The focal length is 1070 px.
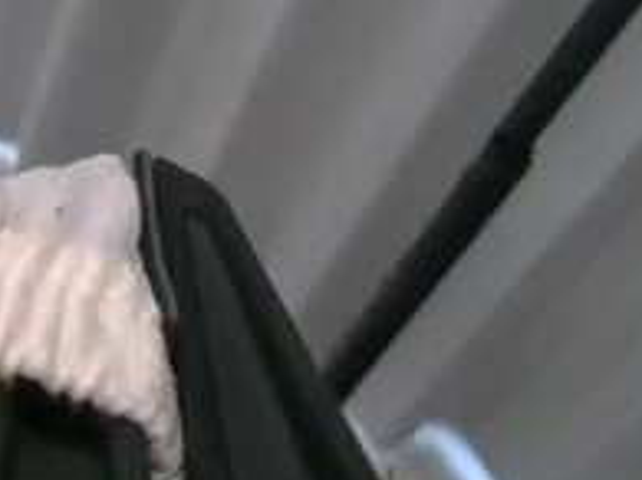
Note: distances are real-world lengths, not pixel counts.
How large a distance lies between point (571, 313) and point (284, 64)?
0.425 m

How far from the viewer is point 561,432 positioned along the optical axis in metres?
1.391

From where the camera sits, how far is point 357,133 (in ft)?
4.218

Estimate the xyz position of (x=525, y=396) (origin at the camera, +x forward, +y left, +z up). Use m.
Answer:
(1.393, -0.234, -0.189)

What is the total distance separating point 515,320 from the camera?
129.8cm

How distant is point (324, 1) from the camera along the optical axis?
1.219 metres

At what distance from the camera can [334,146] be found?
131.0 centimetres

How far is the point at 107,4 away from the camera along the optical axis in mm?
1303

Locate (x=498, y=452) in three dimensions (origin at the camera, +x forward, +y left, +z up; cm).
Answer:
(145.7, -21.3, -27.0)

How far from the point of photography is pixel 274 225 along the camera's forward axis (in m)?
1.387

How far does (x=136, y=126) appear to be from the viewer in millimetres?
1407

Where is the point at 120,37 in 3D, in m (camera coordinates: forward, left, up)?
(1.334, 0.255, 0.259)

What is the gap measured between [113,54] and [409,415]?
0.591 meters

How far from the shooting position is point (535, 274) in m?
1.253
